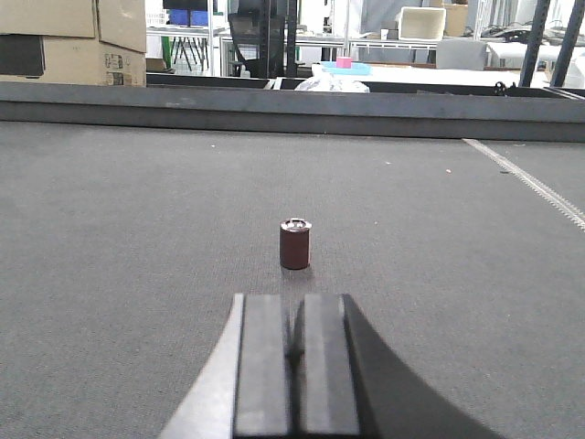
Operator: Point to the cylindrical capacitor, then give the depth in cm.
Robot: (x=294, y=243), 43 cm
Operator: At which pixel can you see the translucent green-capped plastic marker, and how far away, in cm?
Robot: not visible
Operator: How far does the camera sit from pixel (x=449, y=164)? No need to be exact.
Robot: approx. 76 cm
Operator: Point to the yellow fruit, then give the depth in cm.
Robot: yellow fruit not found
